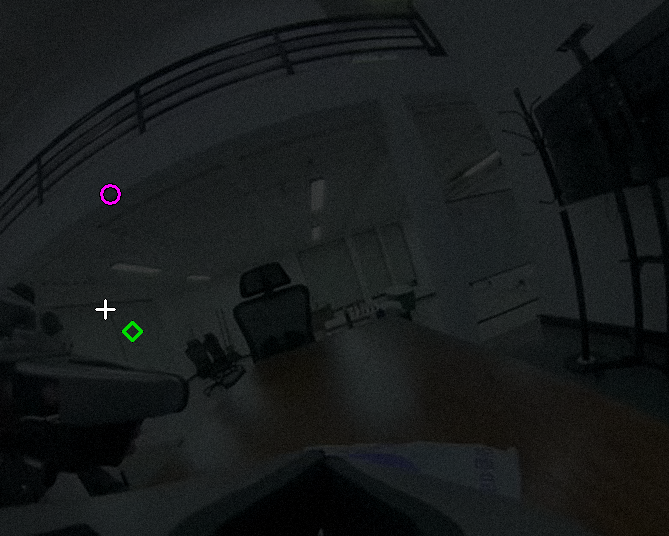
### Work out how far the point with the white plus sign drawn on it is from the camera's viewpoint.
around 15.1 ft

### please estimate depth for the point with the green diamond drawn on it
around 16.6 ft

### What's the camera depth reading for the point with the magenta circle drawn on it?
around 6.3 ft

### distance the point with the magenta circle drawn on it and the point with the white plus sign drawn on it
around 14.1 ft

